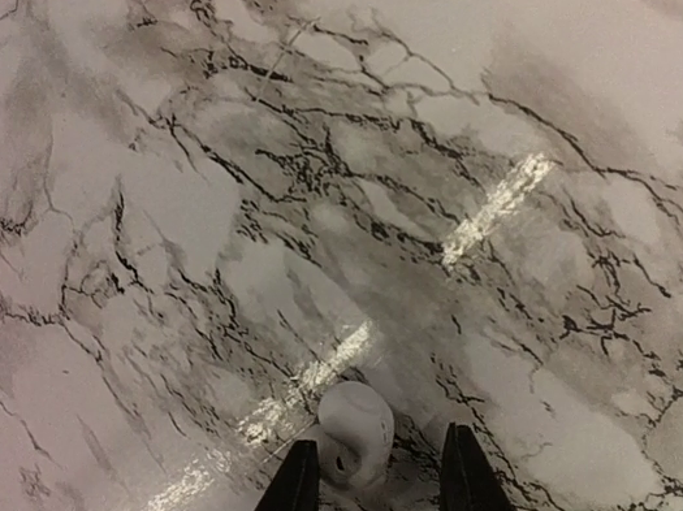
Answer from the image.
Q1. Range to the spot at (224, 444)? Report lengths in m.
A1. 0.114 metres

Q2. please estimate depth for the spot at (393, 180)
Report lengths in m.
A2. 0.111 metres

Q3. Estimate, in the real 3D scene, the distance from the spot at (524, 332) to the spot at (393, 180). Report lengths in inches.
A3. 2.0 inches

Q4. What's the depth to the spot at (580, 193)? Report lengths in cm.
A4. 10.3 centimetres

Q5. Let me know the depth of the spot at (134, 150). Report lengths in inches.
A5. 4.8 inches

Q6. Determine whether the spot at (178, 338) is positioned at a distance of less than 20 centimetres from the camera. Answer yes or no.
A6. yes

